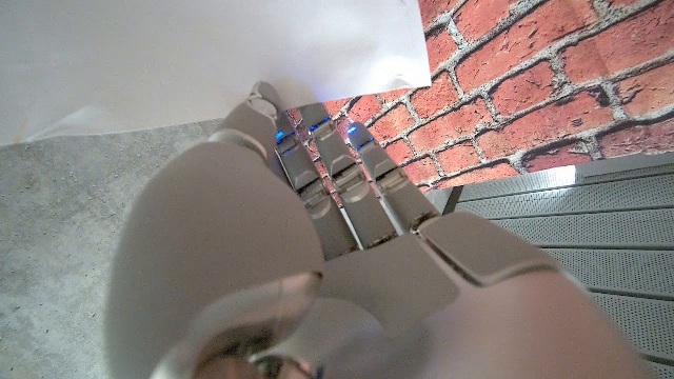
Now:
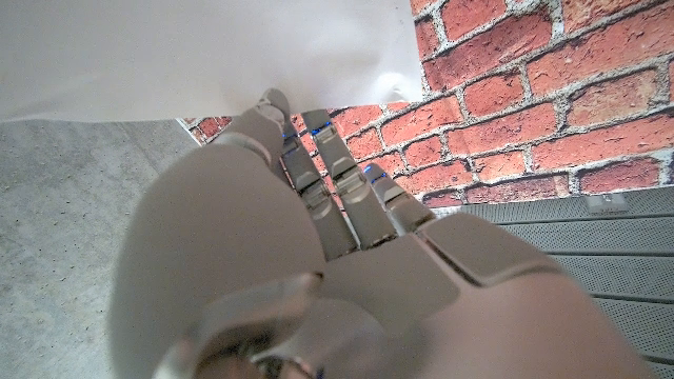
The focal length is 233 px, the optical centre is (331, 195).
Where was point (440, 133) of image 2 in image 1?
[552, 53]
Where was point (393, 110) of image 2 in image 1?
[472, 37]
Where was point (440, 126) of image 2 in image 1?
[552, 43]
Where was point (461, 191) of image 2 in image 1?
[592, 139]
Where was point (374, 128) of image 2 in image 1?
[445, 72]
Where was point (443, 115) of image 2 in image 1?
[558, 21]
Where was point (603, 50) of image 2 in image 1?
out of view
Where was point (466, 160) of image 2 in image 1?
[601, 87]
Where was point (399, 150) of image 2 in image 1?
[483, 94]
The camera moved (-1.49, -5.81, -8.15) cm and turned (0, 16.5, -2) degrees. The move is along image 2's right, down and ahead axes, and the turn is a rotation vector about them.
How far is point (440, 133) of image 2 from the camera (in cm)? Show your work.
In image 1: (552, 53)
Lens distortion: small, but non-square pixels can throw off triangulation
Depth ≈ 50.3 cm
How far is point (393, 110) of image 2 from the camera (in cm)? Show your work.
In image 1: (472, 37)
Lens distortion: small, but non-square pixels can throw off triangulation
Depth ≈ 51.7 cm
